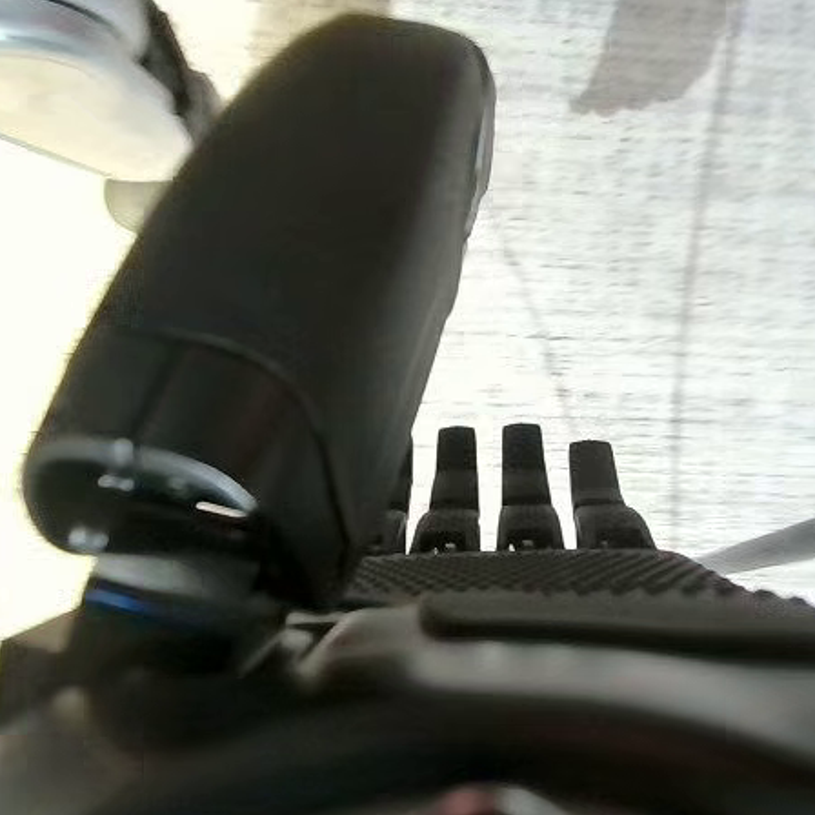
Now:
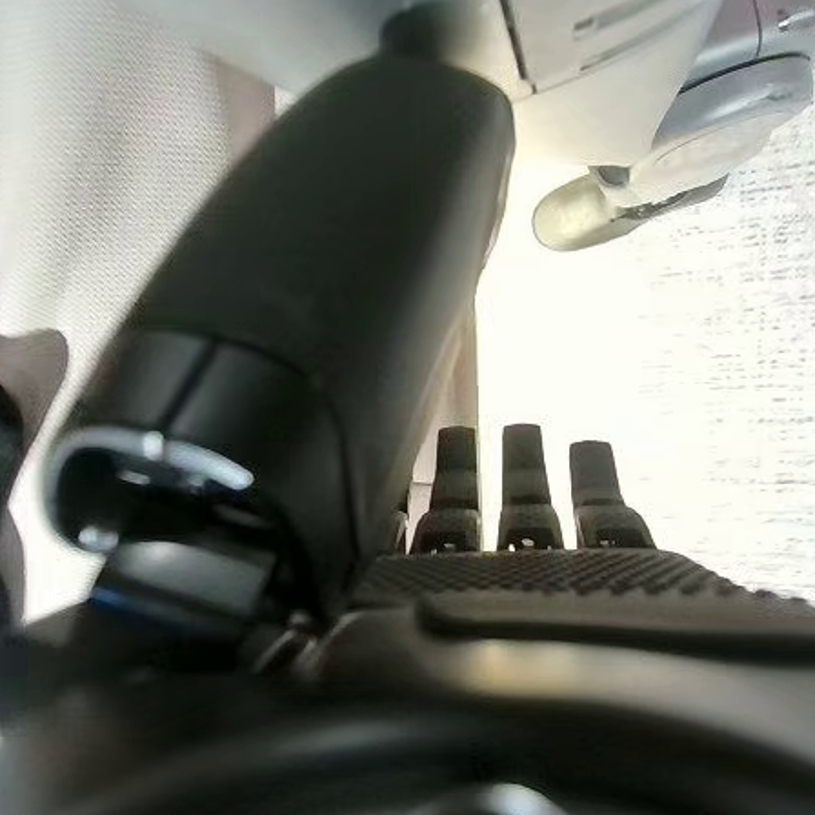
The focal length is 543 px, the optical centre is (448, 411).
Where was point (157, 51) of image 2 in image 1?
out of view
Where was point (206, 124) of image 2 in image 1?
out of view
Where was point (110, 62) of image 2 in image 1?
out of view
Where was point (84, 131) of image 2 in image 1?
out of view
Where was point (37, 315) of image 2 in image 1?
out of view
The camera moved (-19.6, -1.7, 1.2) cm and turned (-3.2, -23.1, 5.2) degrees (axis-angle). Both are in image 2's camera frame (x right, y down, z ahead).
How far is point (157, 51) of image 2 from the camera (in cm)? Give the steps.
Match in image 1: out of view, so can't triangulate
Depth ≈ 33.0 cm
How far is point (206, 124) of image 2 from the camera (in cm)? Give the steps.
Match in image 1: out of view, so can't triangulate
Depth ≈ 35.1 cm
